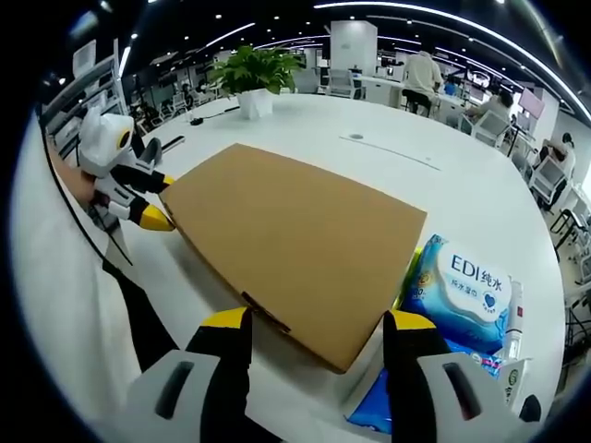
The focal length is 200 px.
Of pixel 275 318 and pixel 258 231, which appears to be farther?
pixel 258 231

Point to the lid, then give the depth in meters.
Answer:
(295, 240), 0.142 meters

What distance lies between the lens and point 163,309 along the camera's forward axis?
18.9 cm

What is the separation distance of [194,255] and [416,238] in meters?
0.282

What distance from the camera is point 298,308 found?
10.7 centimetres

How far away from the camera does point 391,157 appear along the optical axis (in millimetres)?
425

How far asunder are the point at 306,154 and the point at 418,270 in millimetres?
351

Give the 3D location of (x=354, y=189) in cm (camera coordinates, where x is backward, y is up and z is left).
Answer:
(-17.9, 3.4, -4.1)

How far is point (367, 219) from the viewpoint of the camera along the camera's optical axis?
0.153m

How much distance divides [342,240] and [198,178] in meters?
0.198

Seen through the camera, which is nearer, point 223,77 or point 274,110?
point 223,77

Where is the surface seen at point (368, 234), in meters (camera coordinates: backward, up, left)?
(-0.142, -0.007, -0.044)

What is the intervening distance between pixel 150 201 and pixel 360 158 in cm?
51.6

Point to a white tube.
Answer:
[514,323]

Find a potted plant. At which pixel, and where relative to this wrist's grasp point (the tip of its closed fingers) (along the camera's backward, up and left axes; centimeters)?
(254, 78), offset (-41.1, 58.8, 21.6)

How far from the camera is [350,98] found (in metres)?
2.588

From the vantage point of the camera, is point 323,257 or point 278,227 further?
point 278,227

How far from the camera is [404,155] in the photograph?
0.437m

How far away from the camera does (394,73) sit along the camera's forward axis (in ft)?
10.959

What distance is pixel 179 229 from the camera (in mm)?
174
